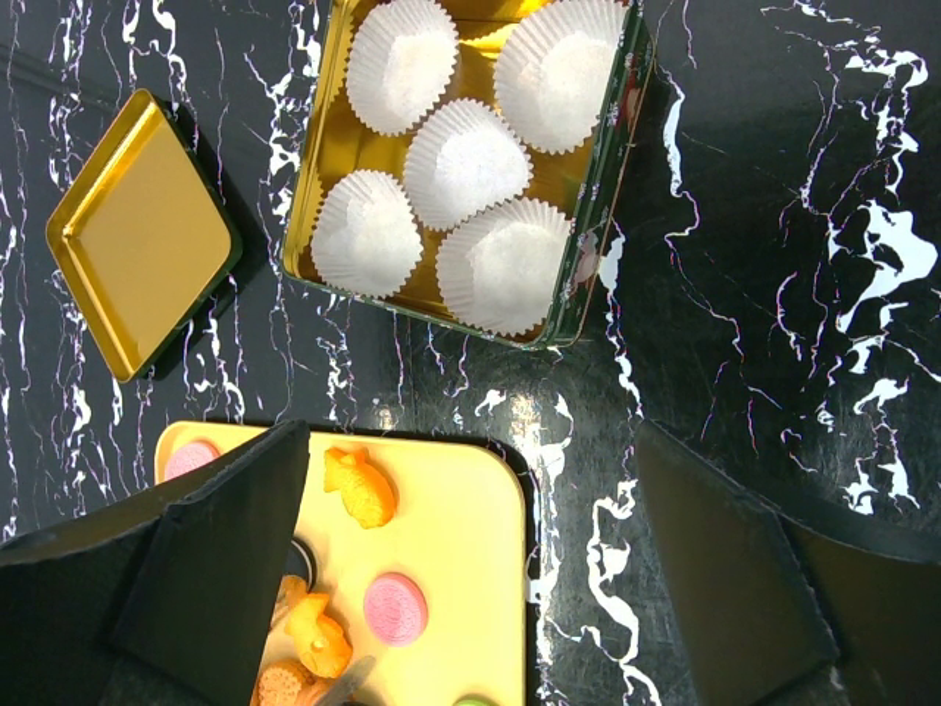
Give the coordinates of the pink cookie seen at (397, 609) relative to where the fingertips meet when the gripper is closed, in centimetres, camera axes x right, y up, z backward.
(-4.8, -13.8, -21.1)

If the gripper had to move its fingertip point to the paper cup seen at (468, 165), what x, y, z displacement in centimetres along the camera axes (x right, y up, z backward) would that be?
(-0.2, 12.1, -15.3)

